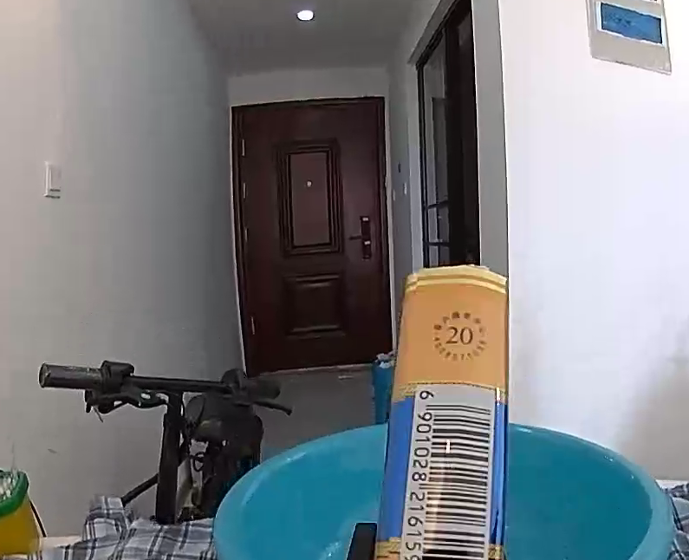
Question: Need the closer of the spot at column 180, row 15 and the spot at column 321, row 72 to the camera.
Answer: spot at column 180, row 15

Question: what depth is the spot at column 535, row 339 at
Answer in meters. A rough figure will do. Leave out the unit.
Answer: 1.6

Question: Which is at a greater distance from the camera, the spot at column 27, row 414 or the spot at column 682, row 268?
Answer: spot at column 682, row 268

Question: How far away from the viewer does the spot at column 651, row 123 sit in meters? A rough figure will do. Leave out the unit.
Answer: 1.5

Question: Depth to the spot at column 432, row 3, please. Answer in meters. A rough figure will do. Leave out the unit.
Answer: 2.5

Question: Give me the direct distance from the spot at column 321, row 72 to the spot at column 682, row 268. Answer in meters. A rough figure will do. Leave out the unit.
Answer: 3.3

